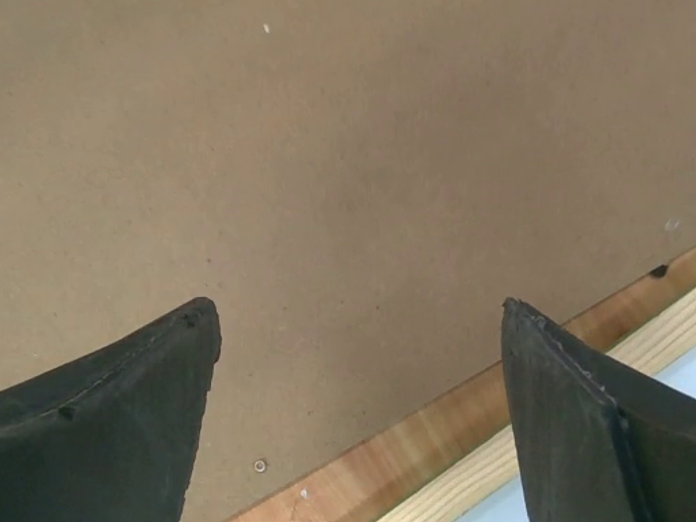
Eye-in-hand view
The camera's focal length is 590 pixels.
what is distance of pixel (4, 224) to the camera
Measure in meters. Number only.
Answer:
0.240
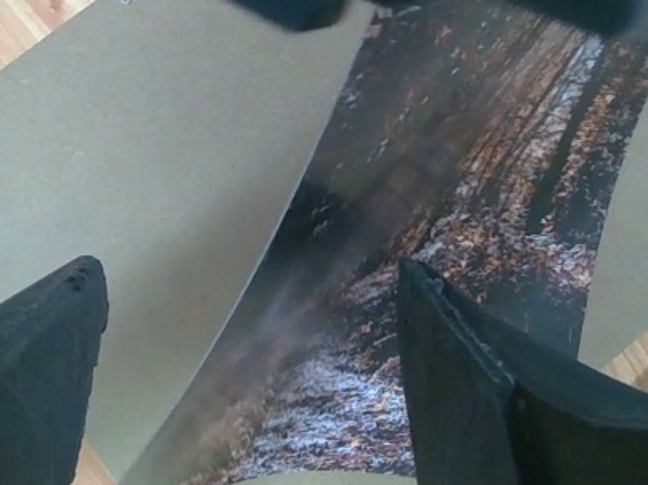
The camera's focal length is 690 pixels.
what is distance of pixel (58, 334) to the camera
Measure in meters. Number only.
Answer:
0.110
